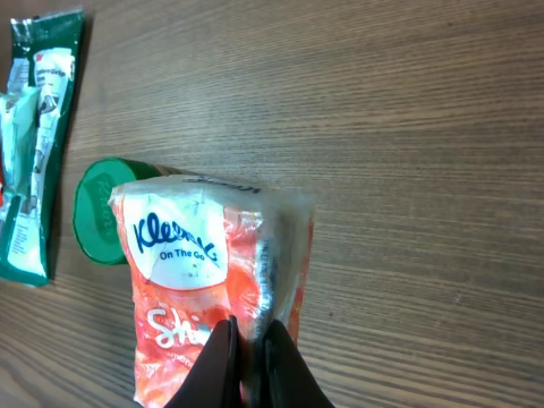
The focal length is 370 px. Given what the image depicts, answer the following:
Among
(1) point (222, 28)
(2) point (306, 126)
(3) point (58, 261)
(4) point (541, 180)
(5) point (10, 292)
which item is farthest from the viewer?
(5) point (10, 292)

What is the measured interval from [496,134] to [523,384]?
12.7cm

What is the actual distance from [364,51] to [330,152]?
66mm

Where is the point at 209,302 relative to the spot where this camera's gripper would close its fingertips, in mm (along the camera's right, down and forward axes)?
(-12, -7, 7)

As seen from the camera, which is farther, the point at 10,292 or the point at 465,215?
the point at 10,292

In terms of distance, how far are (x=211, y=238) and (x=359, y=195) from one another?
0.151 m

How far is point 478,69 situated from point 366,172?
3.16 inches

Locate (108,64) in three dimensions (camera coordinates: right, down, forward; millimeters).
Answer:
(-161, -138, 352)

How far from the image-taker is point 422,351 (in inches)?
8.23

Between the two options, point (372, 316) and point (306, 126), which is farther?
point (306, 126)

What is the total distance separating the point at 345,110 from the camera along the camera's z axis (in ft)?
0.779

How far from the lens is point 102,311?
33.5 centimetres

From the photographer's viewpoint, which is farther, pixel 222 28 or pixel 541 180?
pixel 222 28

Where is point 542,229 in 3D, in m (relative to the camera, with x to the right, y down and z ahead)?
(0.133, 0.013, 0.187)

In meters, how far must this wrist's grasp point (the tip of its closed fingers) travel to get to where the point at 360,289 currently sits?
0.146

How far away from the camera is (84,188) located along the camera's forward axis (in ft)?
0.857

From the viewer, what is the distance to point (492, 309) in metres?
0.195

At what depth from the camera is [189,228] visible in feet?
0.326

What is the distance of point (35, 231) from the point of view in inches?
14.44

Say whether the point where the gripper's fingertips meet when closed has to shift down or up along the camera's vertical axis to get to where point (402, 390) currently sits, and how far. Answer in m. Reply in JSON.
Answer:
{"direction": "down", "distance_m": 0.071}

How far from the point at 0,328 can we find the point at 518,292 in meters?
0.514

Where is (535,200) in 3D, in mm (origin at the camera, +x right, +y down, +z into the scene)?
(131, -2, 189)

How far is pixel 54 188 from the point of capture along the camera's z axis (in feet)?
1.228

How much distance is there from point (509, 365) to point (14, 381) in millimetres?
479

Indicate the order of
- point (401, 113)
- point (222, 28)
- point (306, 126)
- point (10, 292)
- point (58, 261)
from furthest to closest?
point (10, 292) → point (58, 261) → point (222, 28) → point (306, 126) → point (401, 113)

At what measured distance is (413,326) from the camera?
212 mm

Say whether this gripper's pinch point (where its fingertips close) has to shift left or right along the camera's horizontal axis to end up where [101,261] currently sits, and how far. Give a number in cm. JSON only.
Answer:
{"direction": "left", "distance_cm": 11.6}
